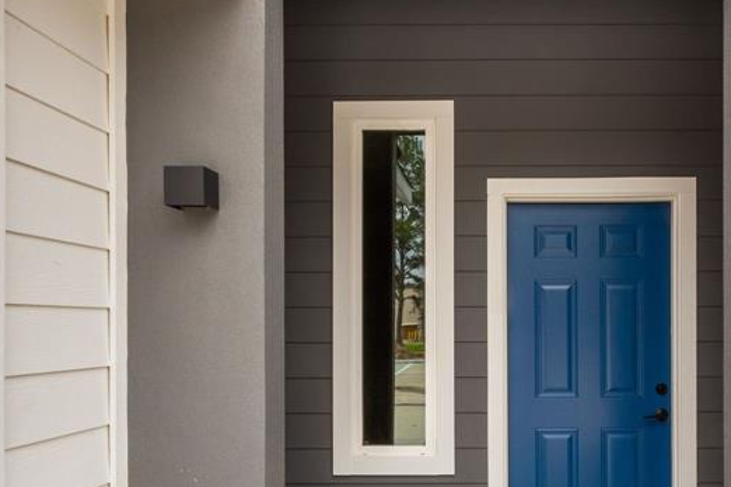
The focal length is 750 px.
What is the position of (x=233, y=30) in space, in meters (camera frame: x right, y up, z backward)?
(-0.38, 0.63, -2.45)

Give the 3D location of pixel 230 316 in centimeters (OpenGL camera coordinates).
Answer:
(-39, -23, -234)

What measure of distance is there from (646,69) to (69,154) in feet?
8.08

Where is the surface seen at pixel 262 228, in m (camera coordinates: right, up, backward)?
(-0.30, 0.03, -2.35)

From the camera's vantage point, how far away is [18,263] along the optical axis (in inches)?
77.2

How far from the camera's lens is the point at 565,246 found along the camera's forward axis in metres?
3.47

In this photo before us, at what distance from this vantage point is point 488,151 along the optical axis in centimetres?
348

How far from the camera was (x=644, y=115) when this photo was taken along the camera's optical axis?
3.38 meters

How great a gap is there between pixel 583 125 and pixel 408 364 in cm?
138

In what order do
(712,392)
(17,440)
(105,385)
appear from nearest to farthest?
1. (17,440)
2. (105,385)
3. (712,392)

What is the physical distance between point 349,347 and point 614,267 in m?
1.31

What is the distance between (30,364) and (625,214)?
2544 millimetres

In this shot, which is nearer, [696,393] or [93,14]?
[93,14]

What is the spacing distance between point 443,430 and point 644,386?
0.99 meters

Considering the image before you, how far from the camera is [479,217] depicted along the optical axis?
3464 millimetres

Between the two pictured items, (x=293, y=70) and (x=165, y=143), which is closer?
(x=165, y=143)

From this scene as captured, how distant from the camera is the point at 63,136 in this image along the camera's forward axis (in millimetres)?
2191

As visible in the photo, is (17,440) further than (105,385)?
No

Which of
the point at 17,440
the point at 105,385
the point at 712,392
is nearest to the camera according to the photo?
the point at 17,440

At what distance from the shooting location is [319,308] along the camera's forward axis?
11.7 feet

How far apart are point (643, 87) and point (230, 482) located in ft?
8.16

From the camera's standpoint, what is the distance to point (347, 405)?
11.4 ft

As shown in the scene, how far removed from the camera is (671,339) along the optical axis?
332 centimetres
